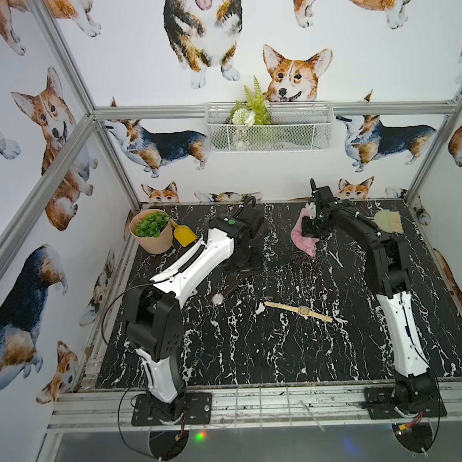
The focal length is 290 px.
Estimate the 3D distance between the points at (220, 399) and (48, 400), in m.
0.439
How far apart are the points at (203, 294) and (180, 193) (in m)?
0.496
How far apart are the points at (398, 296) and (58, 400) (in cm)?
92.6
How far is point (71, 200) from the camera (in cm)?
83.7
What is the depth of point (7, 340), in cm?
61.8
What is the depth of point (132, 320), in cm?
49.2
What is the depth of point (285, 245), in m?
1.098
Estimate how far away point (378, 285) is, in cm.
65.9
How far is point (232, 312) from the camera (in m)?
0.926
